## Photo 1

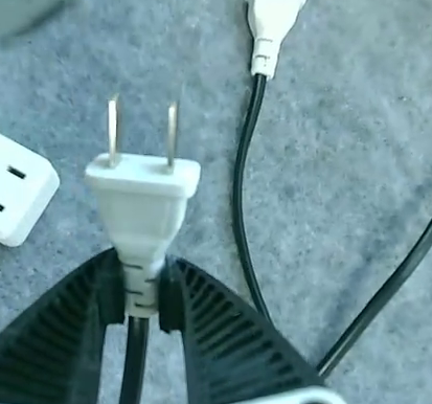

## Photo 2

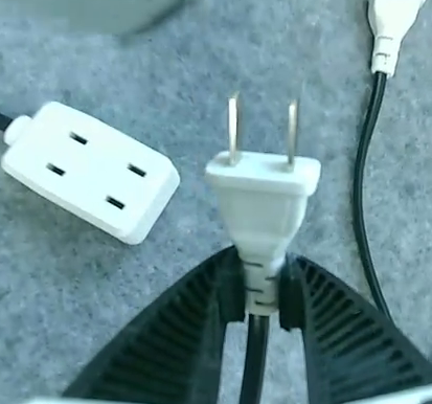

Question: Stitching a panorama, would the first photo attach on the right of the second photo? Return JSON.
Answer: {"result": "yes"}

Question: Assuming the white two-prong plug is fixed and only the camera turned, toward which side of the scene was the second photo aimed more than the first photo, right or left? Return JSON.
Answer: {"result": "left"}

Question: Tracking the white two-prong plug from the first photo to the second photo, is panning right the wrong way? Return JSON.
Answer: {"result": "no"}

